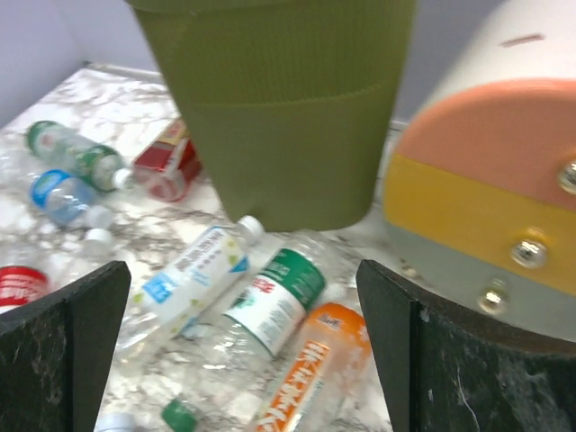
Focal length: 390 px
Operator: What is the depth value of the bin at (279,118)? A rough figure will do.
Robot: 33 centimetres.
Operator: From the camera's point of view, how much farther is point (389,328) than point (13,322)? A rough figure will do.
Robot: 3 centimetres.
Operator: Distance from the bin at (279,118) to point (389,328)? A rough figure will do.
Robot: 25 centimetres.
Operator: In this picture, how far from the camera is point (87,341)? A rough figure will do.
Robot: 11 centimetres.
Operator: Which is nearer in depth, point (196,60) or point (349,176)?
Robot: Point (196,60).
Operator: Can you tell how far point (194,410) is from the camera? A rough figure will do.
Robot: 36 centimetres.
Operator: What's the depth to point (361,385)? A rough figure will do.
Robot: 37 centimetres.
